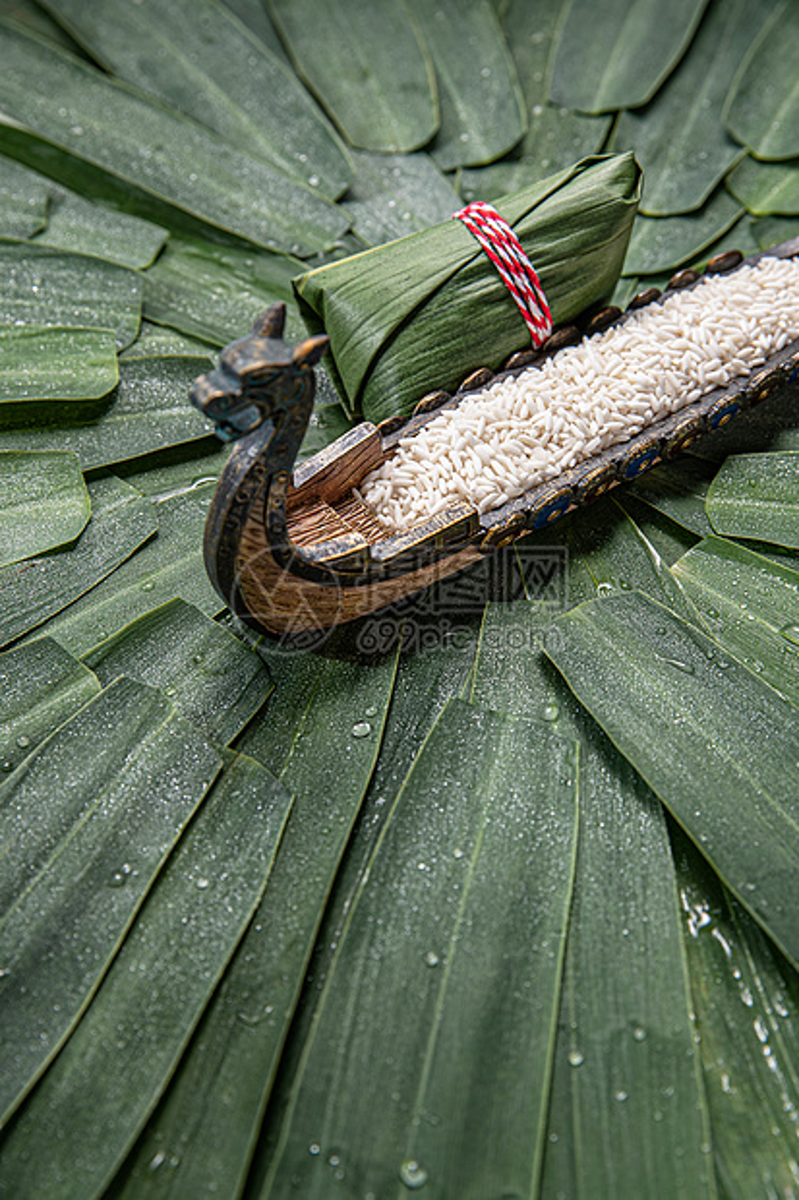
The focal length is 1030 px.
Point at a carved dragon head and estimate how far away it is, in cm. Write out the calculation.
Position in the image: (258, 378)
Endpoints: (211, 419), (325, 335)
Size in pixels = sqrt((325 - 211)^2 + (419 - 335)^2) = 142 px
Real size ≈ 2.7 cm
Distance = focal length * real size / size in pixels = 1030 * 2.7 / 142 = 19.6 cm
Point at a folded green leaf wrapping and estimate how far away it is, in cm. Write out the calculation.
Position in the image: (461, 289)
Endpoints: (325, 362), (639, 196)
Size in pixels = sqrt((639 - 325)^2 + (362 - 196)^2) = 355 px
Real size ≈ 9.2 cm
Distance = focal length * real size / size in pixels = 1030 * 9.2 / 355 = 26.7 cm
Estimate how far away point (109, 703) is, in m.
0.219
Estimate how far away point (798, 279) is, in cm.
27.4
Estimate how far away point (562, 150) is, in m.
0.337
